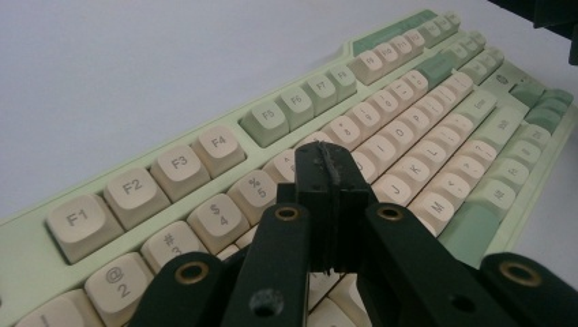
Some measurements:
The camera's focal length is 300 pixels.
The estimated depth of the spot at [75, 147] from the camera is sixteen centimetres.
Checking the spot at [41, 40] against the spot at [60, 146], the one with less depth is the spot at [60, 146].
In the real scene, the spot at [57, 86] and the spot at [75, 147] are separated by five centimetres, point to point.
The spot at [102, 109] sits seventeen centimetres from the camera.
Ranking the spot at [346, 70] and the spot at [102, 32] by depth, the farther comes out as the spot at [102, 32].
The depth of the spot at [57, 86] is eighteen centimetres.
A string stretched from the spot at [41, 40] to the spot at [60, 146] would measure ten centimetres.
